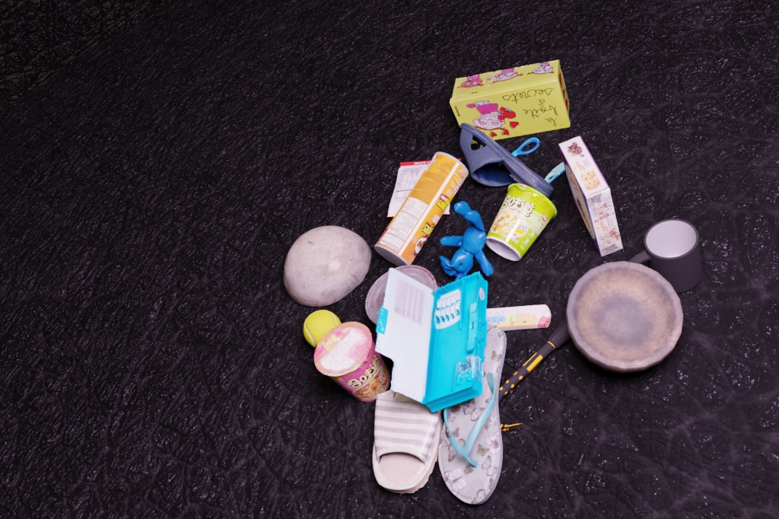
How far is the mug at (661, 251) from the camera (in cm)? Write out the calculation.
Edges: (644, 236), (701, 274)
Real size ≈ 10.4 cm
Apparent size = √((701 - 644)² + (274 - 236)²) = 69 px
Focal length ≈ 700 px
Depth = focal length · real size / apparent size = 700 · 10.4 / 69 = 105.5 cm
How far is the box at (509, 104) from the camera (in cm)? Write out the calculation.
Edges: (453, 113), (567, 92)
Real size ≈ 23.2 cm
Apparent size = √((567 - 453)² + (113 - 92)²) = 116 px
Depth = focal length · real size / apparent size = 700 · 23.2 / 116 = 140.0 cm
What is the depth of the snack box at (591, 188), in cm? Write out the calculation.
Edges: (570, 139), (614, 252)
Real size ≈ 20.1 cm
Apparent size = √((614 - 570)² + (252 - 139)²) = 121 px
Depth = focal length · real size / apparent size = 700 · 20.1 / 121 = 116.3 cm
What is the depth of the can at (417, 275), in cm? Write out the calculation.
Edges: (365, 310), (431, 272)
Real size ≈ 13.2 cm
Apparent size = √((431 - 365)² + (310 - 272)²) = 76 px
Depth = focal length · real size / apparent size = 700 · 13.2 / 76 = 121.6 cm
